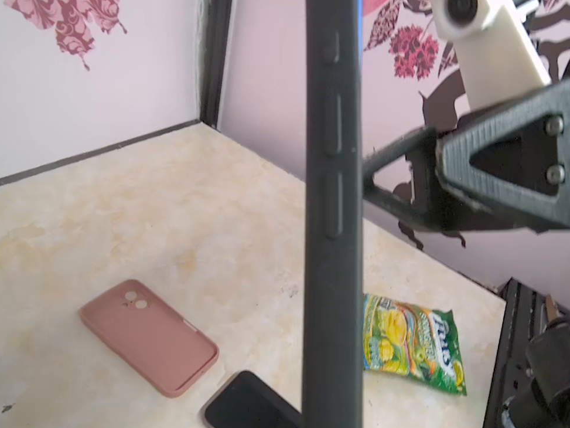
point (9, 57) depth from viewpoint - 599 mm
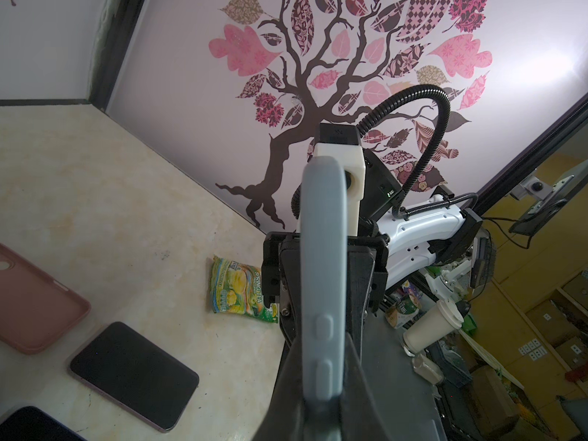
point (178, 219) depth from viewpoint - 593 mm
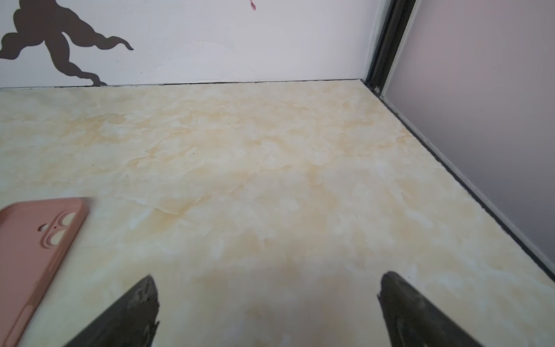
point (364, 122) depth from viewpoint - 351 mm
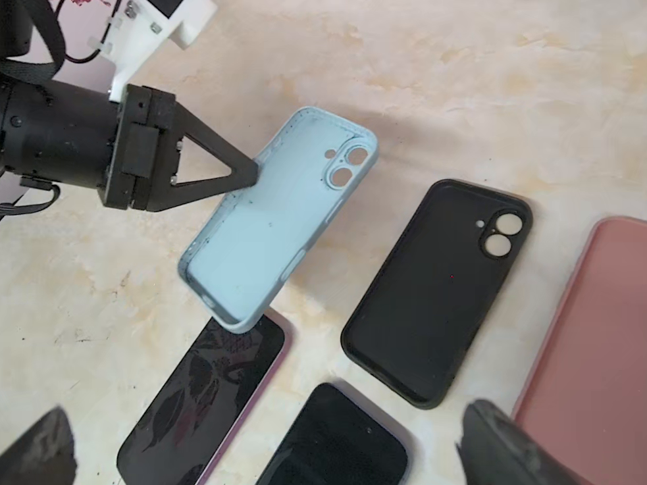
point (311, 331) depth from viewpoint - 344 mm
